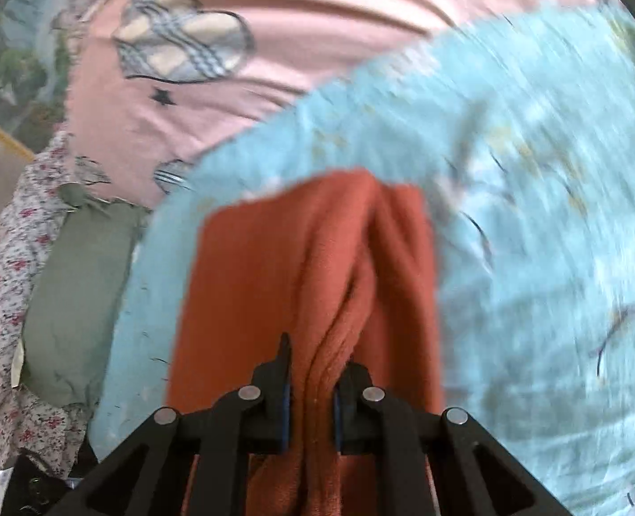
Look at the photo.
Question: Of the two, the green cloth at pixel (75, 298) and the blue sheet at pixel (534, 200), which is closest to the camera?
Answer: The blue sheet.

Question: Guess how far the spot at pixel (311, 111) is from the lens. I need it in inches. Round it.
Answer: About 10in.

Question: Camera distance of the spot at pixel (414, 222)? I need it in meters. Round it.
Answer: About 0.13m.

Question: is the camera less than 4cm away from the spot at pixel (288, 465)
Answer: No.

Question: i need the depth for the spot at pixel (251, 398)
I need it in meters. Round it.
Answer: About 0.07m.

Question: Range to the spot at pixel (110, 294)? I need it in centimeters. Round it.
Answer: About 52cm.

